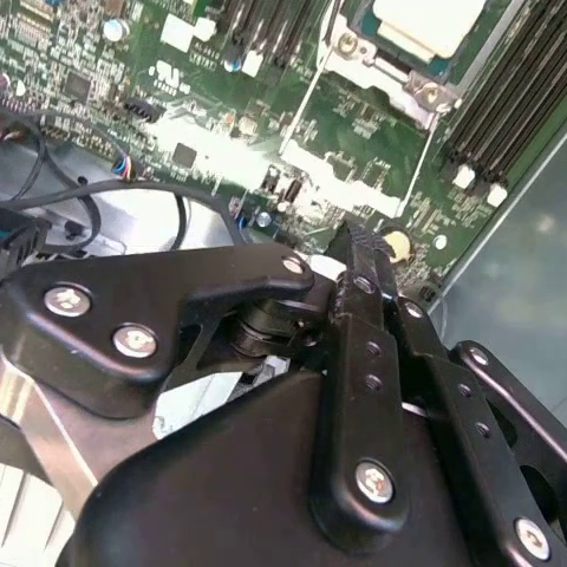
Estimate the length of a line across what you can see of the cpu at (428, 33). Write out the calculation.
Real size ≈ 4.1 cm
Edges: (376, 33), (467, 33)
Size in pixels = 467 − 376 = 91 px
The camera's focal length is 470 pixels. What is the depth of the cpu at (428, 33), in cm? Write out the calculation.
Distance = focal length × real size / size in pixels = 470 × 4.1 / 91 = 21.2 cm
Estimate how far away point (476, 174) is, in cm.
23.7
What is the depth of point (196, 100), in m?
0.23
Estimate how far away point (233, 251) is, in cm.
10.7
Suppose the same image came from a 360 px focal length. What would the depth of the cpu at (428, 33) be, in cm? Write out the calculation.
Distance = focal length × real size / size in pixels = 360 × 4.1 / 91 = 16.2 cm
